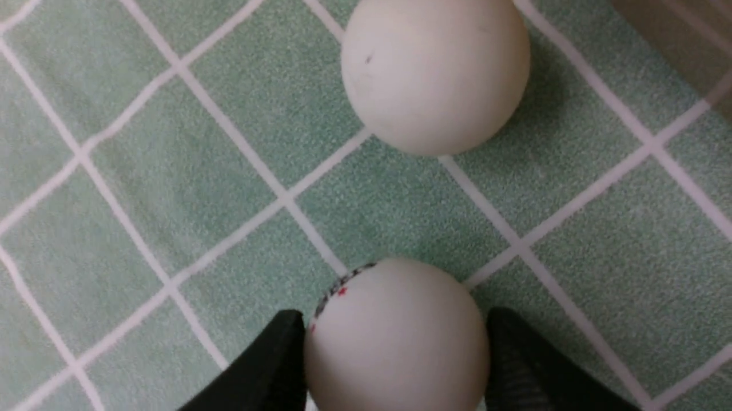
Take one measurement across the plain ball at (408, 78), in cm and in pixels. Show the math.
True span ≈ 3.9 cm
Edges: (342, 78), (528, 78)
Span in pixels = 528 - 342 = 186 px
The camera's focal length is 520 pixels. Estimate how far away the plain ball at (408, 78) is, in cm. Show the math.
Distance = focal length · true span / span in pixels = 520 · 3.9 / 186 = 10.9 cm
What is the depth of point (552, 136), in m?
0.13
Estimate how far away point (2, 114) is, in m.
0.16
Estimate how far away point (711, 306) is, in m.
0.12
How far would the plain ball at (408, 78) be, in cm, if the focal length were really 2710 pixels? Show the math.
Distance = focal length · true span / span in pixels = 2710 · 3.9 / 186 = 56.8 cm
